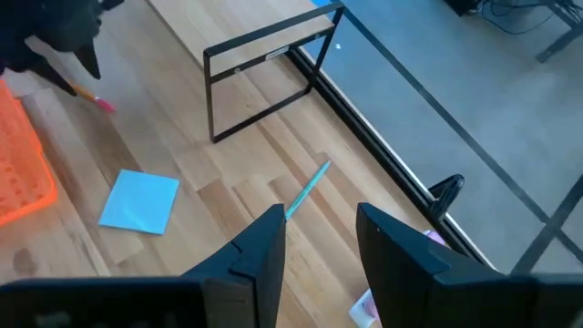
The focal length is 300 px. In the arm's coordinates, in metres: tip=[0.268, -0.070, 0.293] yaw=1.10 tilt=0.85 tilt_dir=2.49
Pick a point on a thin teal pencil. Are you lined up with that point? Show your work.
Thin teal pencil: pixel (305, 189)
Spot straight below the gripper: (255, 286)
Gap right in the image ≈ 0.067 m
Gap up in the image ≈ 0.142 m
Image right, in the arm's axes = (cos(yaw), sin(yaw)) = (cos(1.10), sin(1.10)) = (0.454, 0.891)
Image up, in the arm's axes = (-sin(yaw), cos(yaw)) = (-0.891, 0.454)
Move = gap right × image right + gap up × image up = 0.067 × (0.454, 0.891) + 0.142 × (-0.891, 0.454) = (-0.096, 0.124) m
New position = tip + move = (0.268, -0.070) + (-0.096, 0.124) = (0.172, 0.054) m
Length of the move = √((-0.096)² + 0.124²) = 0.157 m
Lined up (within 0.02 m)? 0.157 ≥ 0.02, so no
